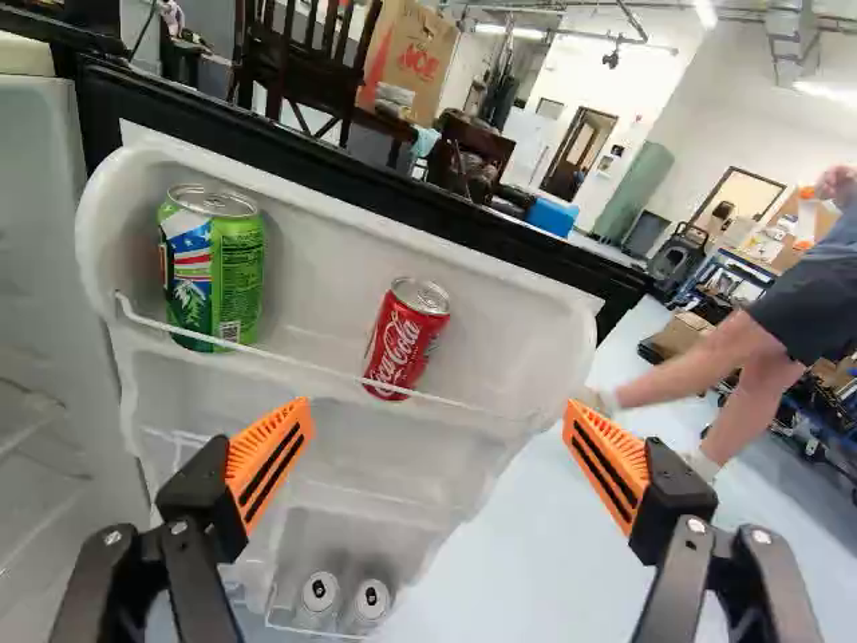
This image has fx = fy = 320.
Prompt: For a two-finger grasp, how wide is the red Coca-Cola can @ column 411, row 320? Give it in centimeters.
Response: 5.2 cm

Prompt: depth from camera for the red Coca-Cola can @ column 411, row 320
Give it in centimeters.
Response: 24.3 cm

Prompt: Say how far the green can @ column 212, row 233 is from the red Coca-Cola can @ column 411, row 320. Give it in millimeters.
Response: 142 mm

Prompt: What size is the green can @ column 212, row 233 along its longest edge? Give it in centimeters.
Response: 10.6 cm

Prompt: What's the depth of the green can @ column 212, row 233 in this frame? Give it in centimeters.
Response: 20.6 cm

